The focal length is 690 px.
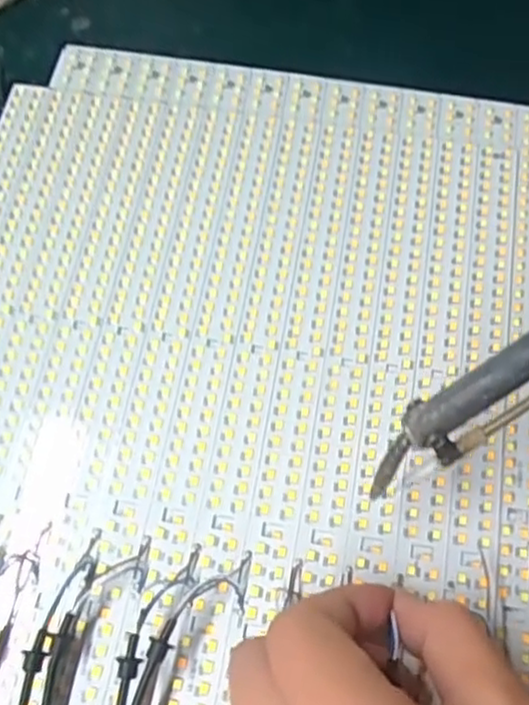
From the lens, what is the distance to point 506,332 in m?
0.274

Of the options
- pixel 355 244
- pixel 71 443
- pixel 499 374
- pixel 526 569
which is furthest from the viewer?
pixel 355 244

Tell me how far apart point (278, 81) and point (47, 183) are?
0.117m

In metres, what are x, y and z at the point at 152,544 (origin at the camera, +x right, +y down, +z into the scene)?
(-0.039, 0.069, 0.243)

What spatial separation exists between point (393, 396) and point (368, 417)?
1.3 cm

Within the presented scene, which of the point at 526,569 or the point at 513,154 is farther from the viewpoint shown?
the point at 513,154

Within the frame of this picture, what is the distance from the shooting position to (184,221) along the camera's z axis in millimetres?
307

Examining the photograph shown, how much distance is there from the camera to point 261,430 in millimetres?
262

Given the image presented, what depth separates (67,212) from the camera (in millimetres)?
312

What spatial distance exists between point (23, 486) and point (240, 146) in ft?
0.575

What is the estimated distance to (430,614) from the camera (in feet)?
0.671

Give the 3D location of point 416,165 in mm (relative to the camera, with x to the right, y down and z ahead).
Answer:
(69, -83, 314)

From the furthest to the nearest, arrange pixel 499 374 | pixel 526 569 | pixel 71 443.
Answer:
1. pixel 71 443
2. pixel 526 569
3. pixel 499 374

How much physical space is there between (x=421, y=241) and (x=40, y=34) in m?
0.248

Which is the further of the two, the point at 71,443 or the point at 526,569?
the point at 71,443

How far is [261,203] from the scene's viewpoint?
1.014 ft

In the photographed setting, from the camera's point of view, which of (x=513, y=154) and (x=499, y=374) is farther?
(x=513, y=154)

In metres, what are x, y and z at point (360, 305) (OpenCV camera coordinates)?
(0.040, -0.019, 0.284)

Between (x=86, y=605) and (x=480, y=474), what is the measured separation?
0.149m

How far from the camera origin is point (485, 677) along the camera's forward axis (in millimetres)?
177

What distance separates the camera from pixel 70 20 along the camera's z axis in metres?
0.412

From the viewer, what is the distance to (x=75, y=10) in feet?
1.360
